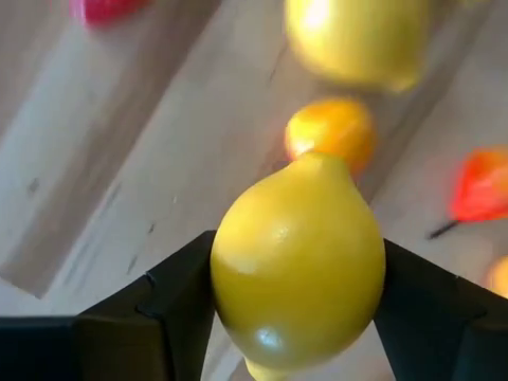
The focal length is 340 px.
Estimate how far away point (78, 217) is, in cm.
13.7
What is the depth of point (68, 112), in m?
0.13
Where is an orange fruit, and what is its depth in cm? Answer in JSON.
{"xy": [329, 128], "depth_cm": 11.9}
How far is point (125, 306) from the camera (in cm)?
6.2
